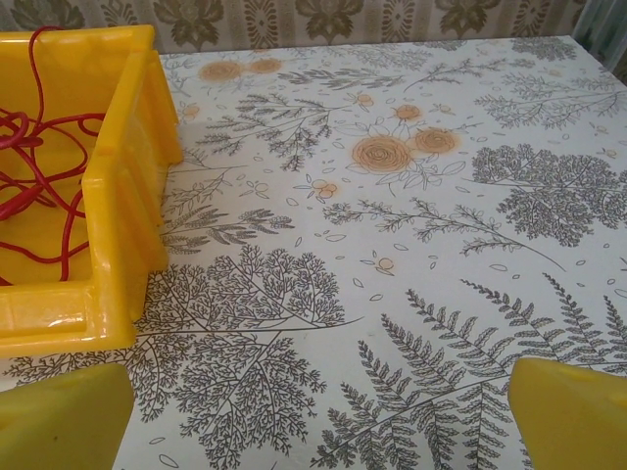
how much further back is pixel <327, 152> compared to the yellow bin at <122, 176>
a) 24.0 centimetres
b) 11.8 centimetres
b) 11.8 centimetres
